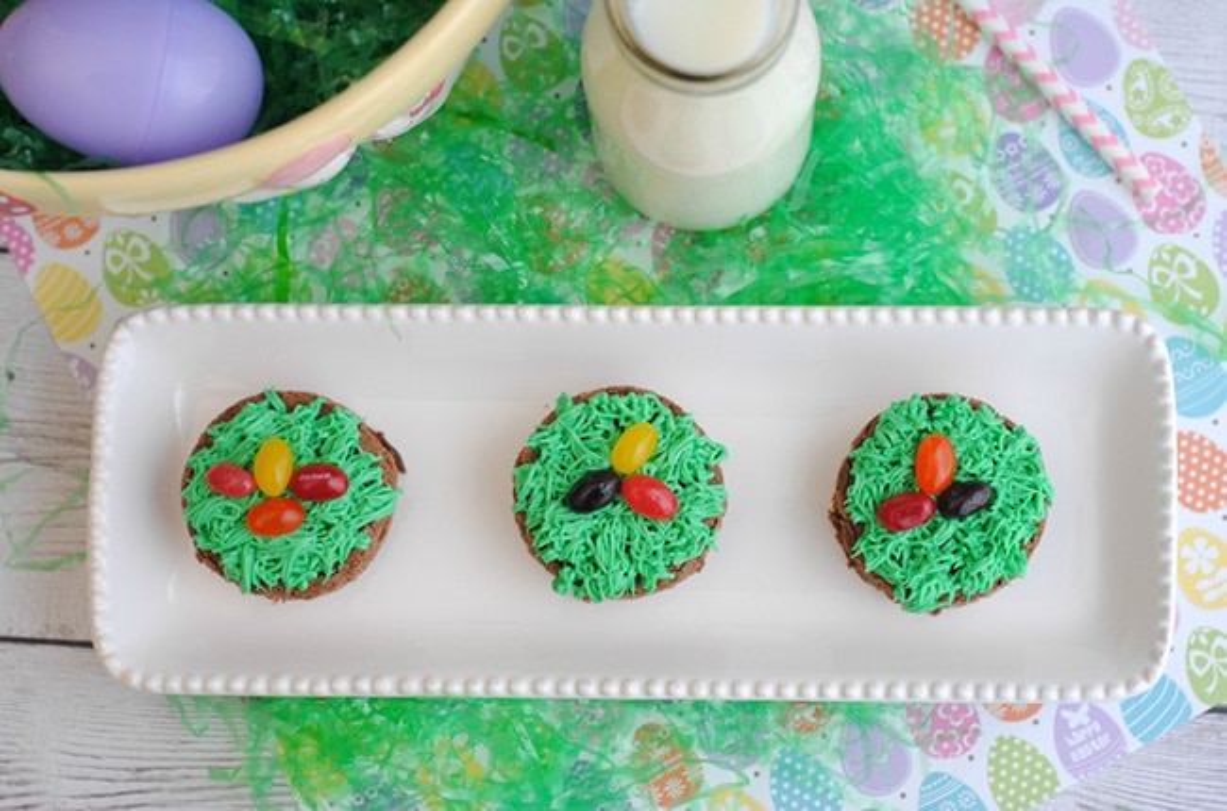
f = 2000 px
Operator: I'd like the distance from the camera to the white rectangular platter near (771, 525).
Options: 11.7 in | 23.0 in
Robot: 23.0 in
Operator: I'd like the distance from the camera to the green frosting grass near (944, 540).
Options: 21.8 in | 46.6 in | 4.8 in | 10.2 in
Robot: 21.8 in
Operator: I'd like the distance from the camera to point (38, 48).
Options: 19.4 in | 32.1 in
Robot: 19.4 in
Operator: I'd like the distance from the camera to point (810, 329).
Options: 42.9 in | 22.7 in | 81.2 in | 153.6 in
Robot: 22.7 in
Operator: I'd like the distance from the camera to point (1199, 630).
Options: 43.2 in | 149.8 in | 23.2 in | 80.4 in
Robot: 23.2 in
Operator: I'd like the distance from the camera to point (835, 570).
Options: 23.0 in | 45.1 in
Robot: 23.0 in
